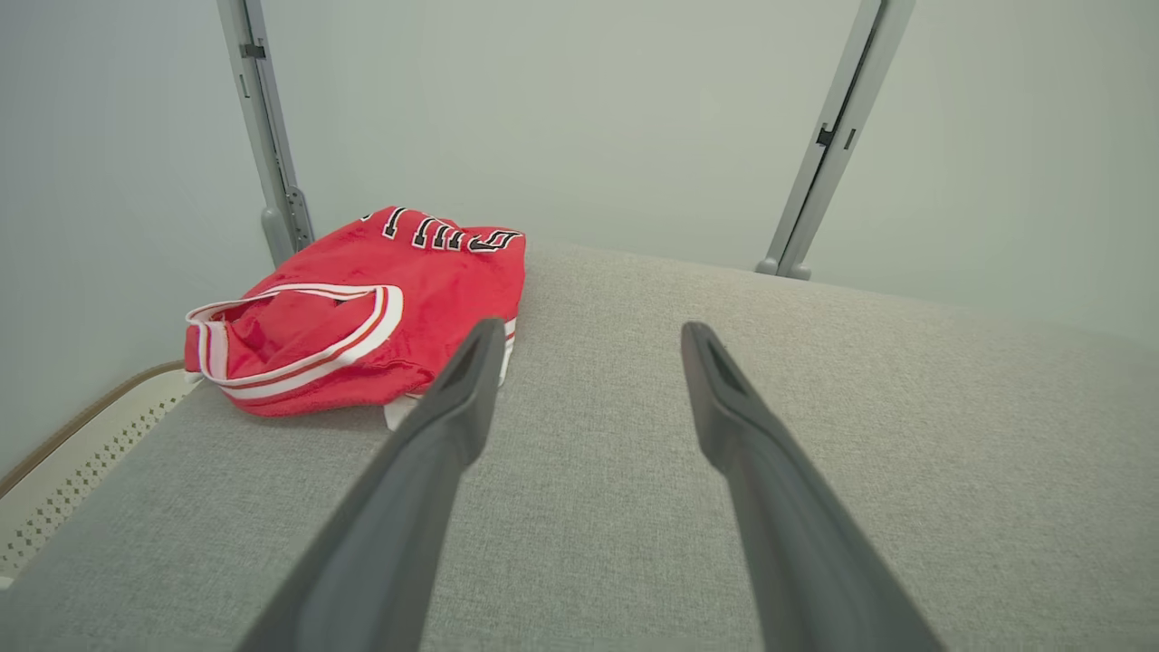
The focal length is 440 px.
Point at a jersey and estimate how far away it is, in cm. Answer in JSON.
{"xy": [361, 308], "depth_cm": 30.1}
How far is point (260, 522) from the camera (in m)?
0.229
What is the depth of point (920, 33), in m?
0.655
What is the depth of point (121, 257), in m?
0.523
